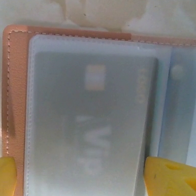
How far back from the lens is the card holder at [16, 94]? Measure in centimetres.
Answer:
about 9.8 centimeters
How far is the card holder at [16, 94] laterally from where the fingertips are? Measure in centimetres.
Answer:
left 3.2 centimeters
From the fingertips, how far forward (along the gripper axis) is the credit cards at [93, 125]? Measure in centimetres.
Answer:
about 0.6 centimeters
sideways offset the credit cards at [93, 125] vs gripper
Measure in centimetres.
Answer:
right 0.5 centimeters
